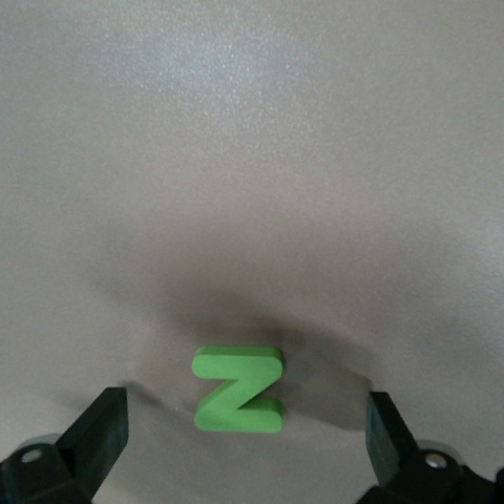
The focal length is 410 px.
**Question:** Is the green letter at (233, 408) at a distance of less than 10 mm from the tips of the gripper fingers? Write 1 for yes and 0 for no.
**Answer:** 0

